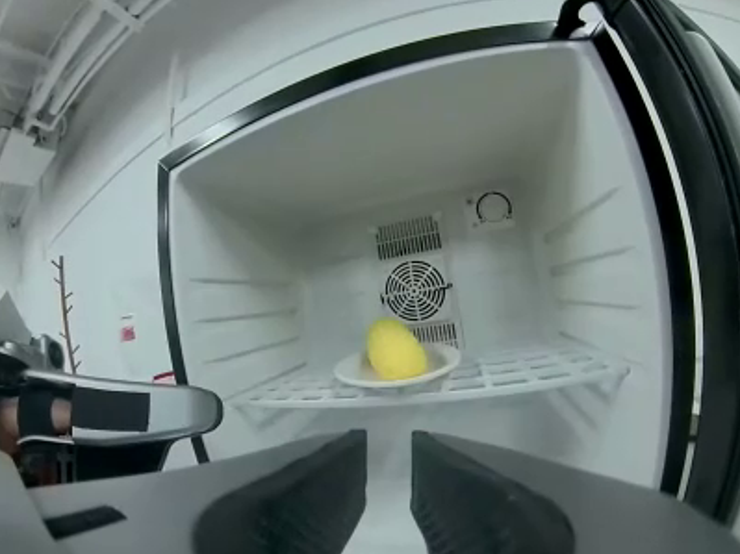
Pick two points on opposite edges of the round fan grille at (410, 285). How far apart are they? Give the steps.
Actual size ≈ 8.3 cm
Edges: (394, 269), (437, 312)
Apparent size = √((437 - 394)² + (312 - 269)²) = 61 px
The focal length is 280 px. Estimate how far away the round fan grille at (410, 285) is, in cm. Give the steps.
Depth = focal length × actual size / apparent size = 280 × 8.3 / 61 = 38.1 cm
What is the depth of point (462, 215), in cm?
36.1
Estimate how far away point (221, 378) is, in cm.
24.9
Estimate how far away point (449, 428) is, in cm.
36.7
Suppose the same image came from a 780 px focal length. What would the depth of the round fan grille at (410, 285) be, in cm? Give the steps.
Depth = focal length × actual size / apparent size = 780 × 8.3 / 61 = 106.1 cm
